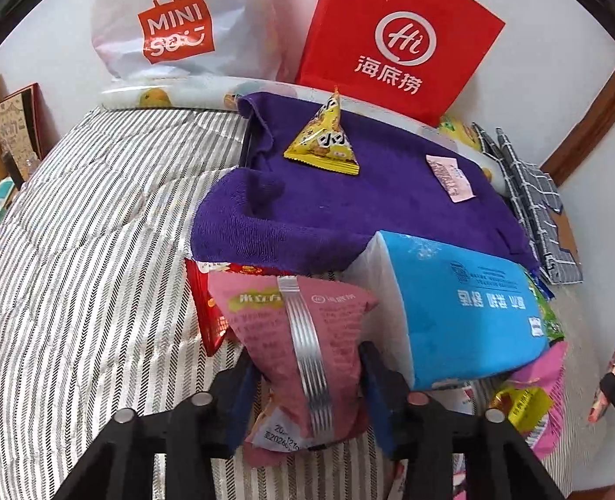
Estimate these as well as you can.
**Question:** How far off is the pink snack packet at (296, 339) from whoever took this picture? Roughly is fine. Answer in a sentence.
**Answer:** It's roughly 9cm from the lens.

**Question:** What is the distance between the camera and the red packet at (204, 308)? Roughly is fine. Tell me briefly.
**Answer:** 14cm.

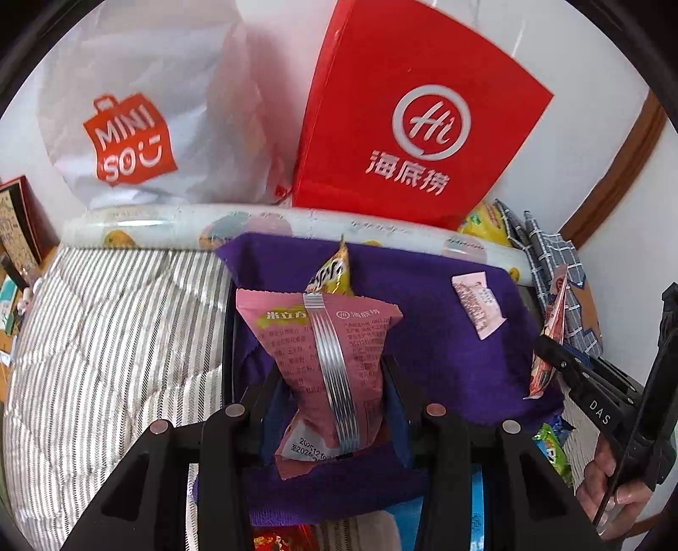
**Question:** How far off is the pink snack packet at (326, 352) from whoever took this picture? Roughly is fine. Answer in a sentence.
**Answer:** It's roughly 10cm from the lens.

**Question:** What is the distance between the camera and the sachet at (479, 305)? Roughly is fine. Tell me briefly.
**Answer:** 26cm.

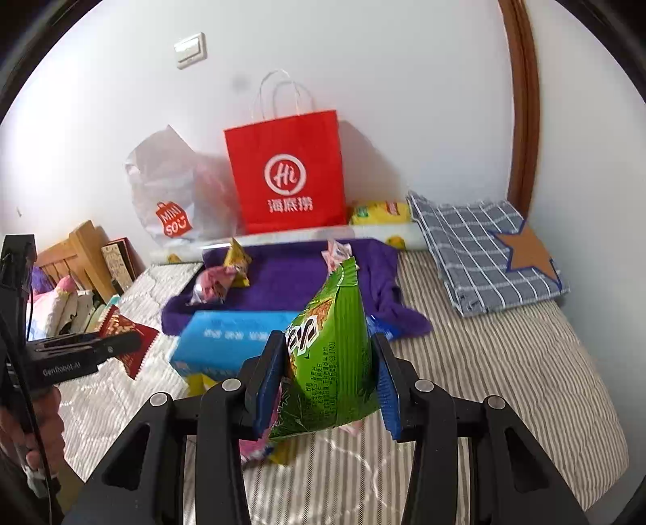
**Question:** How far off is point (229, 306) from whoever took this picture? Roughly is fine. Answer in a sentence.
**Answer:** It's roughly 37cm from the lens.

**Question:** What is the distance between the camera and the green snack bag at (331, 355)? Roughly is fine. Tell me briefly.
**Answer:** 9cm.

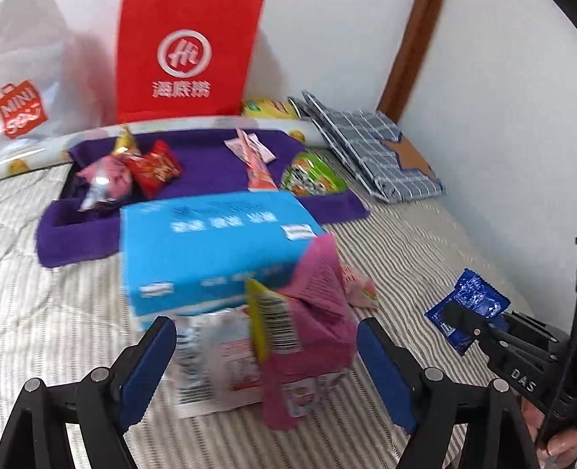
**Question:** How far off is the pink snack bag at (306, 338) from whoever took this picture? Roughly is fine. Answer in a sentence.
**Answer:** It's roughly 13cm from the lens.

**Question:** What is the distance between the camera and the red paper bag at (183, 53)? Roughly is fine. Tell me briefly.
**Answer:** 32cm.

